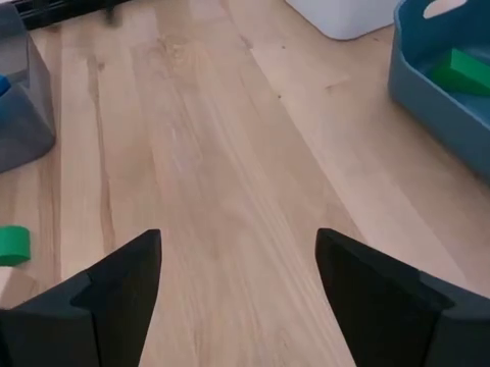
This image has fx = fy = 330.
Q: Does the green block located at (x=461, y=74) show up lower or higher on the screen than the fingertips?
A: In the photo, the green block located at (x=461, y=74) appears higher than the fingertips.
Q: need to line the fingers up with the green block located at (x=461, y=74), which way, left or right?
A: Right, no doubt.
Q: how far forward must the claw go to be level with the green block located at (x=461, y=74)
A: Close to 8.1 inches.
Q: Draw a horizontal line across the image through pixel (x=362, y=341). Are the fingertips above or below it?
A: The fingertips appear above pixel (x=362, y=341) in the image.
